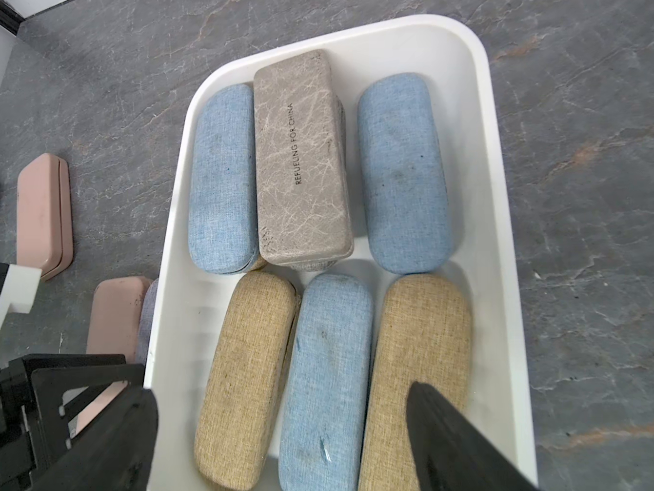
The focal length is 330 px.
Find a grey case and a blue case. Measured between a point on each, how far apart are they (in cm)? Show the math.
Grey case: at (305, 227), depth ≈ 23.4 cm
Blue case: at (403, 168), depth ≈ 25.4 cm
Gap in the image plane ≈ 8.8 cm
Depth gap = 25.4 - 23.4 = 2.0 cm
Total distance = √(gap in the image plane² + depth gap²) = √(8.8² + 2.0²) = 9.0 cm
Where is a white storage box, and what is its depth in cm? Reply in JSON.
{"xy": [425, 44], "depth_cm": 25.1}
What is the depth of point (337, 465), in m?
0.219
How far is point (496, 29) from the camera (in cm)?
29.4
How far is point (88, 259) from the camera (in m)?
0.417
